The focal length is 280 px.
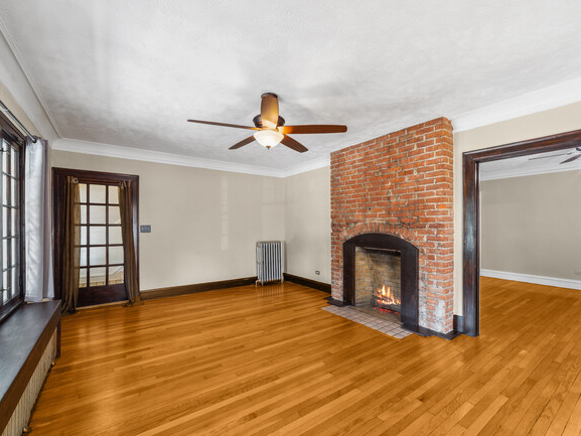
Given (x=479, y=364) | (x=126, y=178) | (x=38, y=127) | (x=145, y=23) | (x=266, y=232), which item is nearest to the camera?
(x=145, y=23)

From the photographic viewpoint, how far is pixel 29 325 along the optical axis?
2224 millimetres

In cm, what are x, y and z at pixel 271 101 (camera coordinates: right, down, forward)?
(-17, -105, 250)

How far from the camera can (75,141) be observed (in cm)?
425

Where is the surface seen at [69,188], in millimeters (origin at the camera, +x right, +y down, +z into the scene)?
(-3364, -448, 4246)

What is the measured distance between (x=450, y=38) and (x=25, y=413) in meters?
3.77

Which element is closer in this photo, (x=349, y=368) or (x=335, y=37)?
(x=335, y=37)

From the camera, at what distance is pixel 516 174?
6.23 m

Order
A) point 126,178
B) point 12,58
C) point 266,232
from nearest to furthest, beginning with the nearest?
1. point 12,58
2. point 126,178
3. point 266,232

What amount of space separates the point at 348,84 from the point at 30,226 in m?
3.47

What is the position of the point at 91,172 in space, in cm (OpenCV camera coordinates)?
(-316, -72, 441)

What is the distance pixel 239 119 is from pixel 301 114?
74cm

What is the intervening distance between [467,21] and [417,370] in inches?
106

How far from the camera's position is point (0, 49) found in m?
1.92

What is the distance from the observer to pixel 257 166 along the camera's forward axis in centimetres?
593

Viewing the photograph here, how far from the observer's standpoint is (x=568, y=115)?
2.60 m

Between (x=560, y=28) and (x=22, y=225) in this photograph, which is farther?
(x=22, y=225)

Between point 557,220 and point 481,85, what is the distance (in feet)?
16.5

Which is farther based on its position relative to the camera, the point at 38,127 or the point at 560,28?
the point at 38,127

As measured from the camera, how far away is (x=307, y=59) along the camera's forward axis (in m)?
2.14

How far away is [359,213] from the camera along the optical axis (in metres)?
4.23

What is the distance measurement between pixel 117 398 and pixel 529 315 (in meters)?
4.96

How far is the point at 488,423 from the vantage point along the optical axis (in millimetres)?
1848
